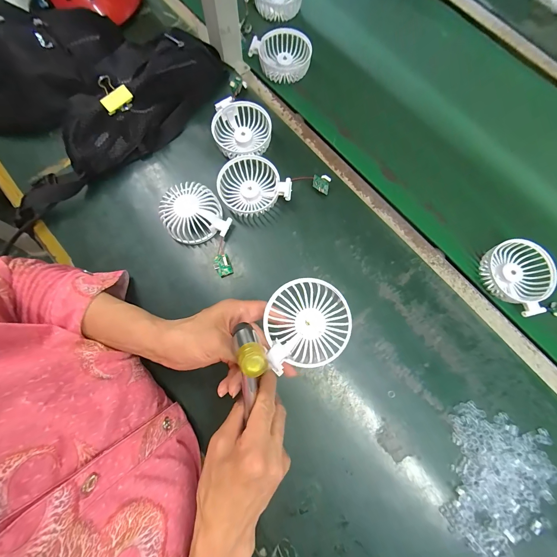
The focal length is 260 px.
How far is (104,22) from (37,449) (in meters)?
0.598

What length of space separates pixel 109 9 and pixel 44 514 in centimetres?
71.6

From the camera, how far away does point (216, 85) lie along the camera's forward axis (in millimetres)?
417

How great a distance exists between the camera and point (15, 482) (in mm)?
164

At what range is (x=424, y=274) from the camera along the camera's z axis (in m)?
0.377

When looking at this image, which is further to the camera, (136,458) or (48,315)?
(48,315)

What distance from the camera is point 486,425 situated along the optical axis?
1.092ft

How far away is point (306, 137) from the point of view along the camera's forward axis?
432mm

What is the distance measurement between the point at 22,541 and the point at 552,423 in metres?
0.533

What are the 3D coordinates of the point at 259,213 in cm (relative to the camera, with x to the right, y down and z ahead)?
(-2.8, -9.8, 39.2)

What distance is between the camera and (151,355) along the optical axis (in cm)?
26.8

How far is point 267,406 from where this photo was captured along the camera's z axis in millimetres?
239

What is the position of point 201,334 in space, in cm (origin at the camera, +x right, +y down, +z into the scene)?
(-7.4, 5.4, 24.9)

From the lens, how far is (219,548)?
214 millimetres

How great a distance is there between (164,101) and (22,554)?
50.3cm

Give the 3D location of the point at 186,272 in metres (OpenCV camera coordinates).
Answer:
(-0.134, -0.009, 0.384)

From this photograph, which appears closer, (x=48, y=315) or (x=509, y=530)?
(x=48, y=315)

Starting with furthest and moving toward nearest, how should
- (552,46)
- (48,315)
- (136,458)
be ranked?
(552,46) → (48,315) → (136,458)

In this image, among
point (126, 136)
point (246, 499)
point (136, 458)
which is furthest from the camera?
point (126, 136)

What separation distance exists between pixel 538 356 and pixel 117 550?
0.517 m

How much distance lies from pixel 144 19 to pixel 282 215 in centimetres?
44.3

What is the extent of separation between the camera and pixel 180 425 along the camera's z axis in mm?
298

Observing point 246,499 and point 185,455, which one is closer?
point 246,499
